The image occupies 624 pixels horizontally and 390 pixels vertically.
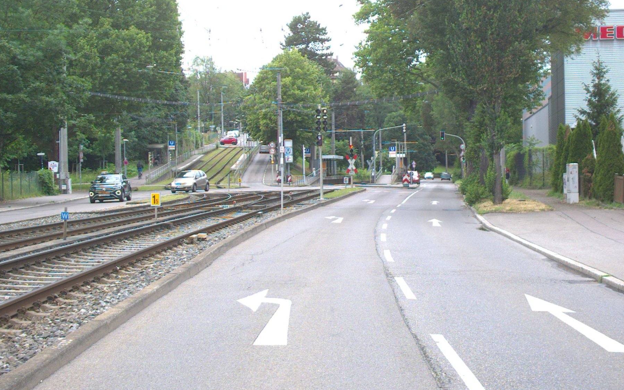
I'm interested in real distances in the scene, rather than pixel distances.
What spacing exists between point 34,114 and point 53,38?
17.2 ft

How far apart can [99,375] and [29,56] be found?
5678 cm

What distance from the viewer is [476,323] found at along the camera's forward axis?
11.9 meters

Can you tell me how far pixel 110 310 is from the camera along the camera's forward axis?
12.4m

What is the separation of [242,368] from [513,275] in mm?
9821

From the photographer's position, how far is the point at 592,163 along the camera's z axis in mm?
51543

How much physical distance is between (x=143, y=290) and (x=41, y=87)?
50.7m

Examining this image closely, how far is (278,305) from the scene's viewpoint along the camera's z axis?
13276 mm

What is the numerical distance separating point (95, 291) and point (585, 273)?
857 centimetres

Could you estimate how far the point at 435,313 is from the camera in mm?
12744

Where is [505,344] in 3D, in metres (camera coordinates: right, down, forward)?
(1.72, 1.32, 10.62)

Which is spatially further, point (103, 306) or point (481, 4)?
point (481, 4)

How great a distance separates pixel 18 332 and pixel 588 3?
39.4 metres

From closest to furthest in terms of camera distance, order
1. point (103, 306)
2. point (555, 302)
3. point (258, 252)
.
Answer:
point (103, 306)
point (555, 302)
point (258, 252)

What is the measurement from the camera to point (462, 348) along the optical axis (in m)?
10.3

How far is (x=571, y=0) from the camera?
46507 millimetres

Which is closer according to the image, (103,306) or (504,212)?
(103,306)

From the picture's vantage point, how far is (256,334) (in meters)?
10.9

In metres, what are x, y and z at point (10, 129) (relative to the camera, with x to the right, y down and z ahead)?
(-15.86, -3.41, 62.55)

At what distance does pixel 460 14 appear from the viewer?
50.0 m

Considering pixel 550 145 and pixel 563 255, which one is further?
pixel 550 145

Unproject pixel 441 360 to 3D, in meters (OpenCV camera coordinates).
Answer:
(1.04, 1.32, 9.57)

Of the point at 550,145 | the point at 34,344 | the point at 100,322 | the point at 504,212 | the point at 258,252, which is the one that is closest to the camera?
the point at 34,344
